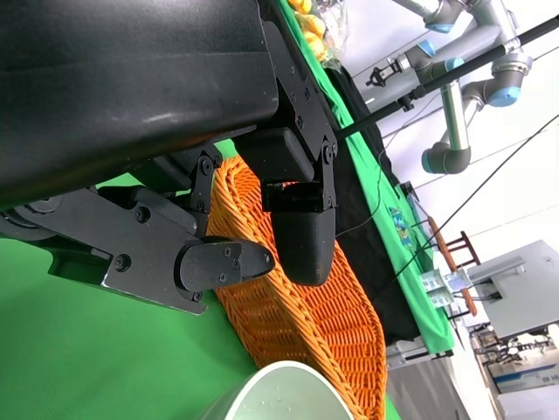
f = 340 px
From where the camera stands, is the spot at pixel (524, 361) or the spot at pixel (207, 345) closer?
spot at pixel (207, 345)
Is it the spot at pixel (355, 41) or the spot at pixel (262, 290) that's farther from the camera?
spot at pixel (355, 41)
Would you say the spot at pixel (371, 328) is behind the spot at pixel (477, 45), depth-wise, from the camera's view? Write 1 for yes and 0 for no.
0
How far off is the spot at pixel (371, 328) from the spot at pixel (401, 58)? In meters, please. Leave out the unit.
1.21
